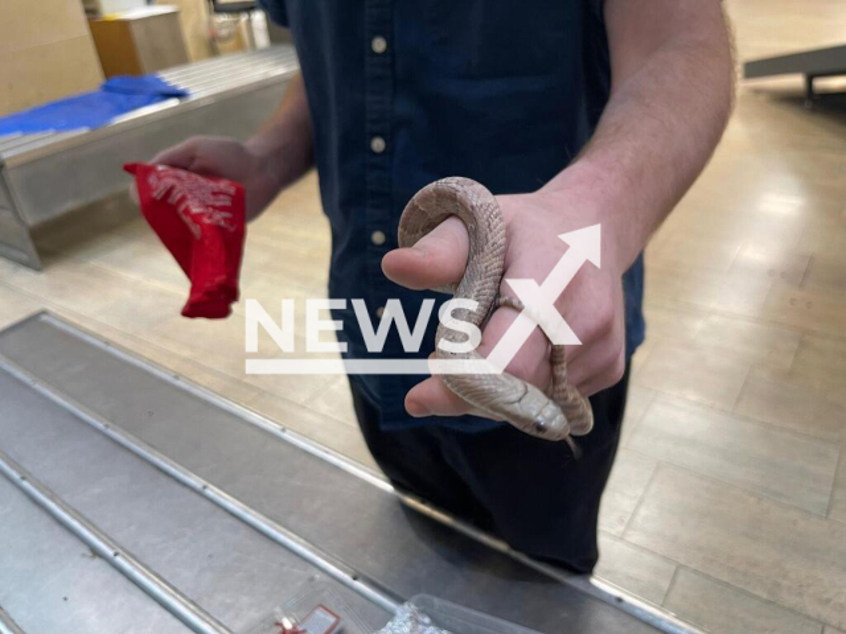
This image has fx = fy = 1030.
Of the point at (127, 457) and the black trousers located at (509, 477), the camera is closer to the black trousers located at (509, 477).
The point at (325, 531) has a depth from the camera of 6 feet.
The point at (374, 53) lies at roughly 4 feet from the camera.
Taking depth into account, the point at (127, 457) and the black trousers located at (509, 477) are 3 feet apart.
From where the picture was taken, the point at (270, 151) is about 5 feet away.
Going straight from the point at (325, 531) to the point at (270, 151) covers 2 feet.
